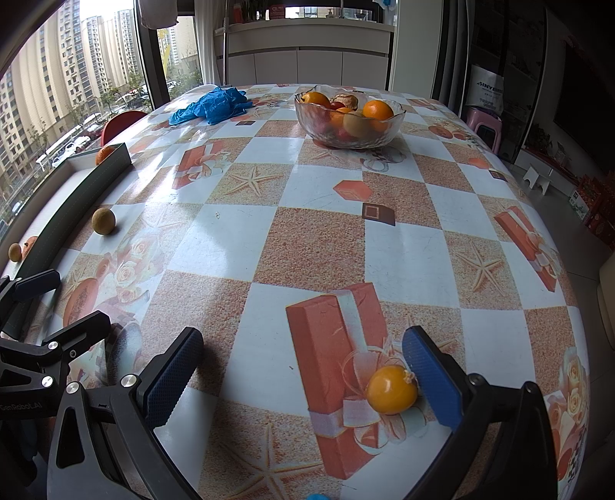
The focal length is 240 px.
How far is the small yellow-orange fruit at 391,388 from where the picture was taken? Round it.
around 8 centimeters
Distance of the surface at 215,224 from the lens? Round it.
around 16 centimeters
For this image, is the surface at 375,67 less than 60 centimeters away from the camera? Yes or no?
no
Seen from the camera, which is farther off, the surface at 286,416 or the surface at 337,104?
the surface at 337,104
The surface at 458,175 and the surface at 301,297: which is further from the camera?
the surface at 458,175
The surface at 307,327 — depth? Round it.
around 12 centimeters
